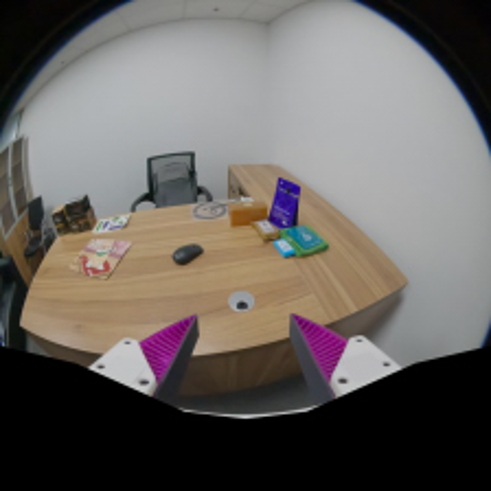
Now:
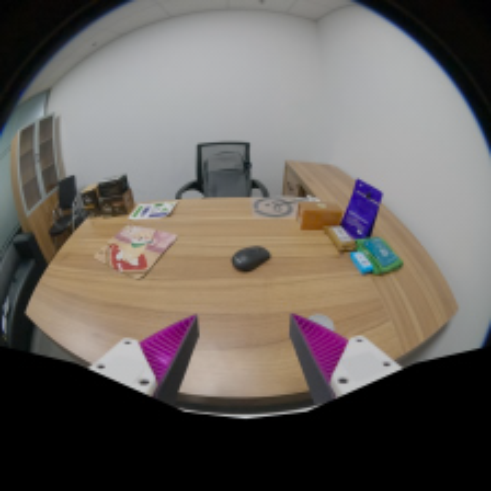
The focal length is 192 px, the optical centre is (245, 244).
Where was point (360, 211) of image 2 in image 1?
[283, 205]
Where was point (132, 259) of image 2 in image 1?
[99, 265]
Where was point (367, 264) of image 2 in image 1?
[288, 248]
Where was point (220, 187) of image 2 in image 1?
[169, 196]
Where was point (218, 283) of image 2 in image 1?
[163, 275]
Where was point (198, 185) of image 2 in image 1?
[150, 196]
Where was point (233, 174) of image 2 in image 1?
[180, 183]
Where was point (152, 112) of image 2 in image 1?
[107, 130]
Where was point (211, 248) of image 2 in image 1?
[157, 250]
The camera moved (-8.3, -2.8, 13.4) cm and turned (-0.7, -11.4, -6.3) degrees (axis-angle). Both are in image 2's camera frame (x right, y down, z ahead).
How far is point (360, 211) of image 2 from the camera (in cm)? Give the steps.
Same point in image 1: (283, 205)
Lens distortion: too large to triangulate
Estimated depth ~ 57.1 cm
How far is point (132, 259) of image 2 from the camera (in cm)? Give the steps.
Same point in image 1: (99, 265)
Lens distortion: too large to triangulate
Estimated depth ~ 49.7 cm
